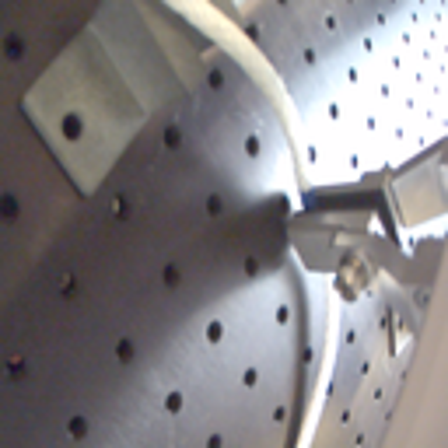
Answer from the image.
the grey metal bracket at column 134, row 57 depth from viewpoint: 10 centimetres
